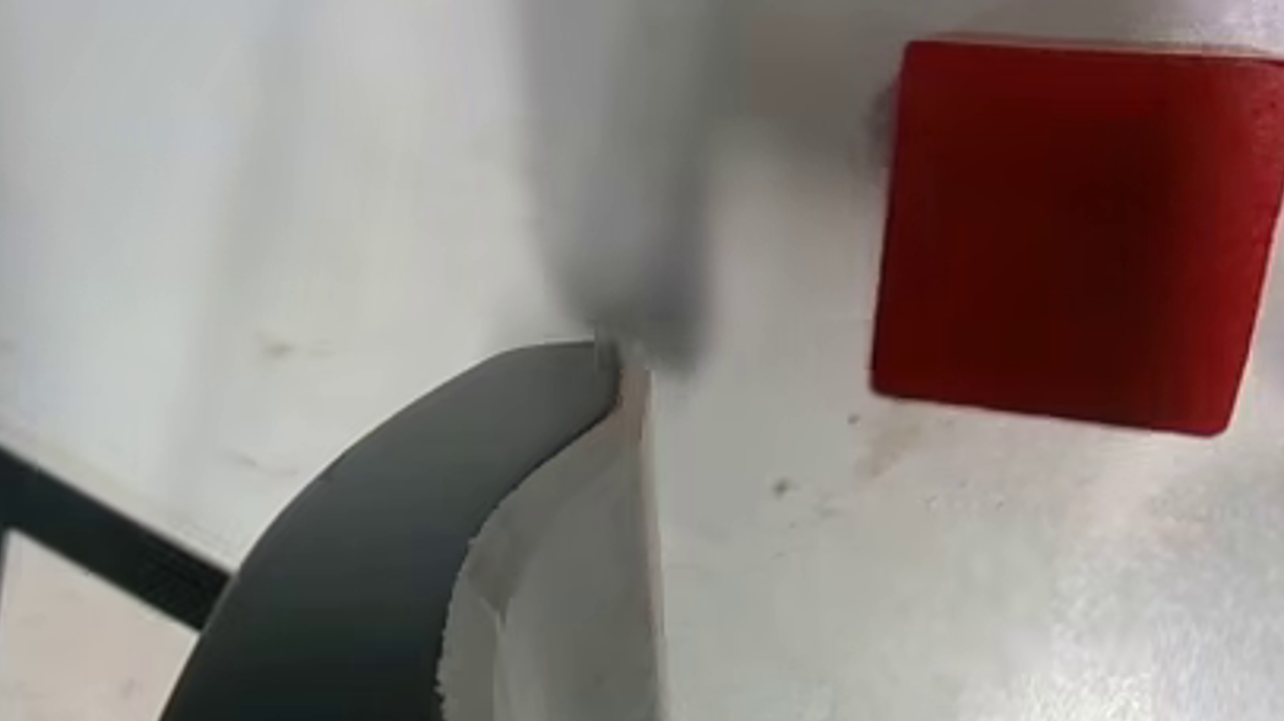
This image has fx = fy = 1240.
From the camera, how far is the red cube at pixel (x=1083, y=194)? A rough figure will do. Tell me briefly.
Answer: Looking through the camera, the red cube at pixel (x=1083, y=194) is about 14 centimeters away.
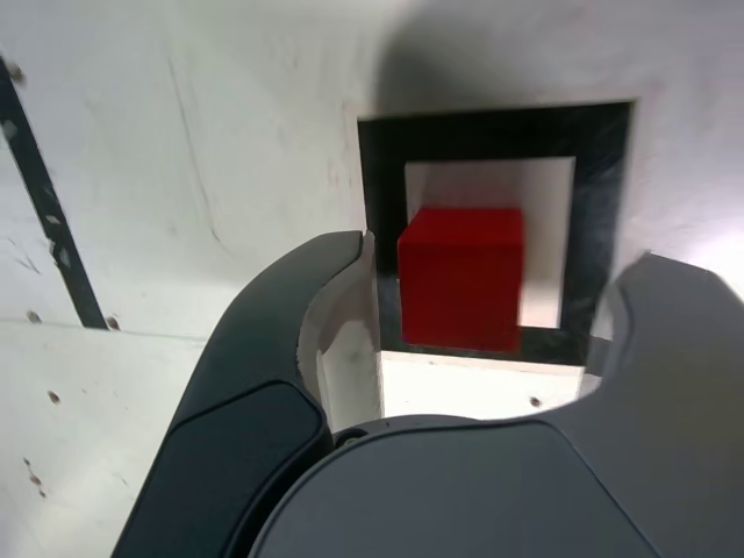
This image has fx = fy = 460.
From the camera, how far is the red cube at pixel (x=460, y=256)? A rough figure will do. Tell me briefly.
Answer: Looking through the camera, the red cube at pixel (x=460, y=256) is about 14 centimeters away.
